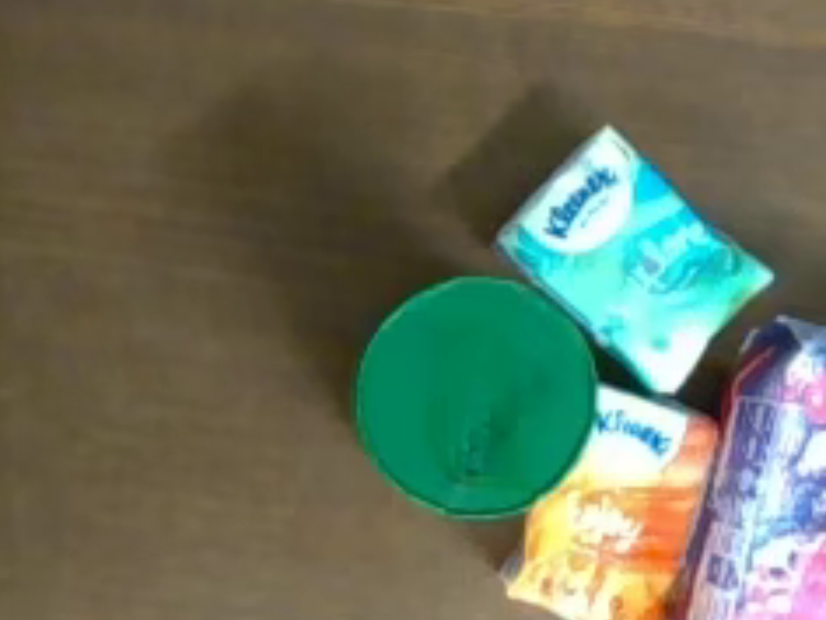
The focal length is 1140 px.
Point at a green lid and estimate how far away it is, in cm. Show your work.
Pixel: (477, 376)
Edge pixels: (392, 480), (561, 312)
Size in pixels = sqrt((561 - 392)**2 + (480 - 312)**2) = 238 px
Real size ~ 6.5 cm
Depth = focal length * real size / size in pixels = 1140 * 6.5 / 238 = 31.1 cm
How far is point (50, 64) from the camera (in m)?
0.401
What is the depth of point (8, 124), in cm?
40.1
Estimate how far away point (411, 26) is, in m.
0.398
